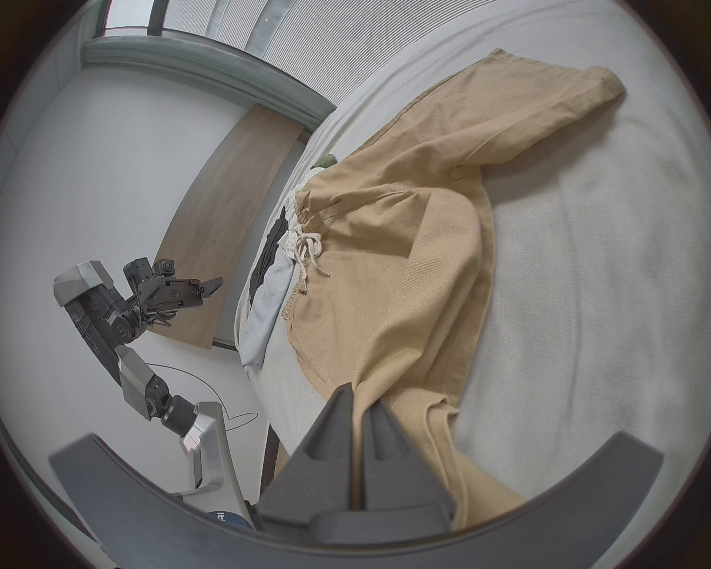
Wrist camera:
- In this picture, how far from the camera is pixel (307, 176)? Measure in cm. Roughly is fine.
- Pixel (307, 176) sits about 46 centimeters away.
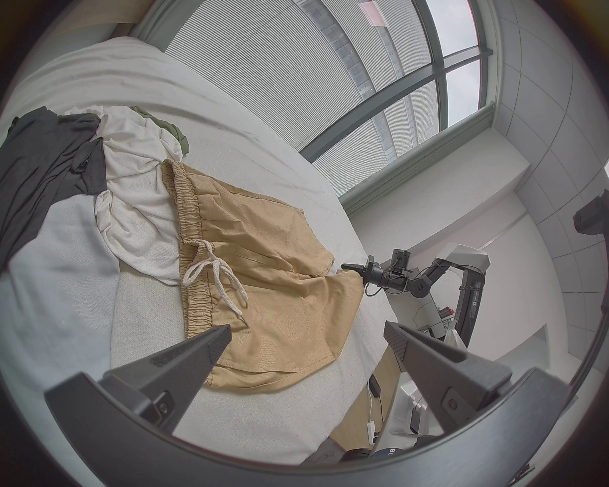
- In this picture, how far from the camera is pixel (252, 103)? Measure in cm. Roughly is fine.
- Pixel (252, 103) sits about 90 centimeters away.
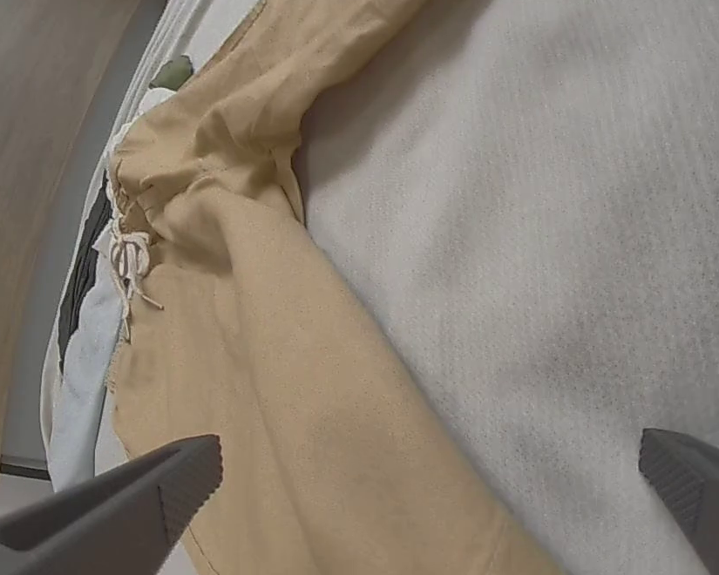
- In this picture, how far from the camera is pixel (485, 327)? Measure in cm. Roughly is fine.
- Pixel (485, 327) sits about 12 centimeters away.
